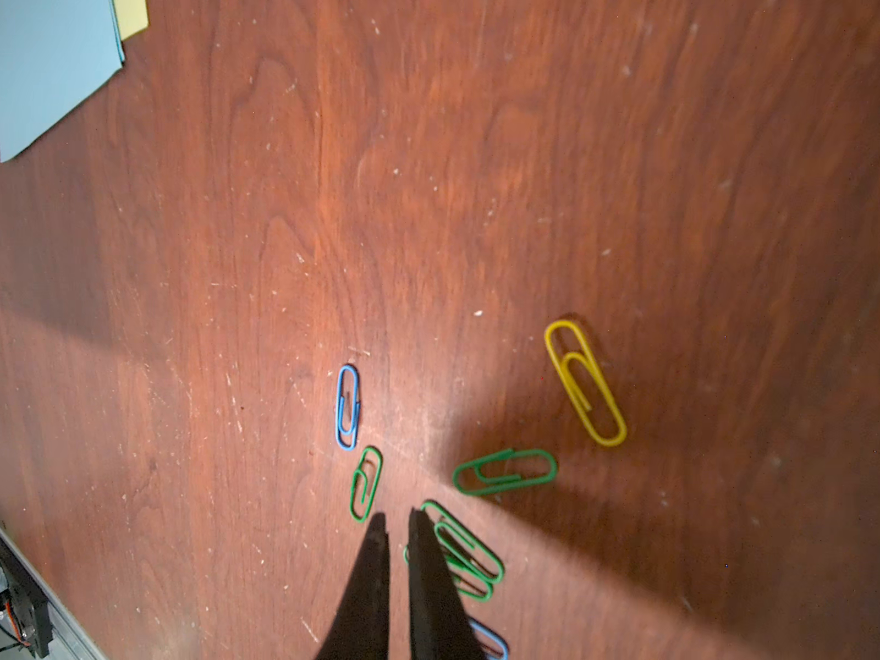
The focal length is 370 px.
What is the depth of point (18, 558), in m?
0.383
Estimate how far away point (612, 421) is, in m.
0.082
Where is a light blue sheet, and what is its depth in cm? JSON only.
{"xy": [48, 44], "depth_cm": 17.3}
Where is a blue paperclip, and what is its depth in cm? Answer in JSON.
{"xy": [348, 367], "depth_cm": 11.7}
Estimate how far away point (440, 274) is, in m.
0.097
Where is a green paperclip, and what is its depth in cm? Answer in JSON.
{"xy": [499, 484], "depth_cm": 9.9}
